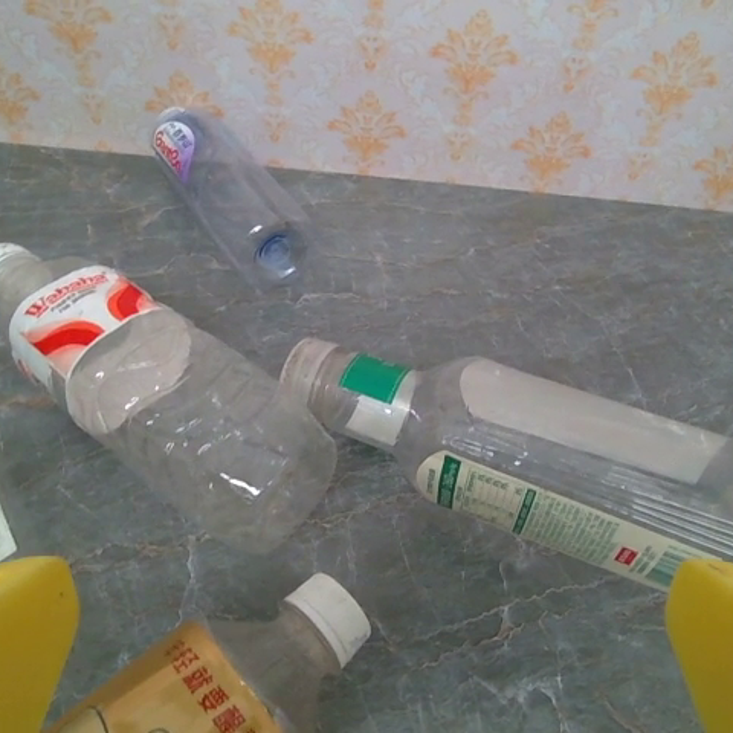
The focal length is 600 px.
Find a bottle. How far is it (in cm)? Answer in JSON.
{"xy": [628, 489], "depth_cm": 22.6}
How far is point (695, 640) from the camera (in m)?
0.087
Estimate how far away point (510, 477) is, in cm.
23.8
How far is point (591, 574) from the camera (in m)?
0.267
